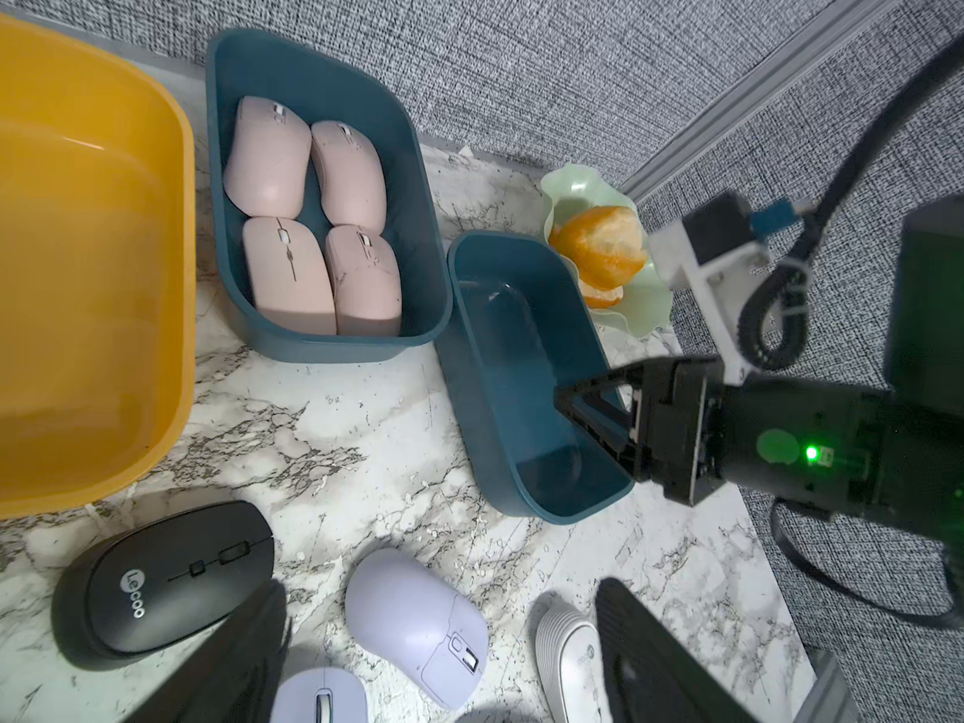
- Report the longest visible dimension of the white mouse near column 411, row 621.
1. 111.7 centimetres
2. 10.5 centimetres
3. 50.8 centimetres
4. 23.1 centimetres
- 2
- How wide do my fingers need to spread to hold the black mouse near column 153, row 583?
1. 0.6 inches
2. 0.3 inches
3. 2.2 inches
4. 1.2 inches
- 3
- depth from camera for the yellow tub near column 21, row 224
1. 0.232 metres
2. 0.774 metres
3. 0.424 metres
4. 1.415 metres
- 1
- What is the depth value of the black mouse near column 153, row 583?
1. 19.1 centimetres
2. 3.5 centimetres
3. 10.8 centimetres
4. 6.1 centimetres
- 1
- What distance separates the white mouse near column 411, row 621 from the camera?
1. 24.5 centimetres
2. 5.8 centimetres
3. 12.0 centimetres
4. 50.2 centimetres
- 1
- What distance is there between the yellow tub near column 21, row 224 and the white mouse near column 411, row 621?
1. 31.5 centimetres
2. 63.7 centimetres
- 1
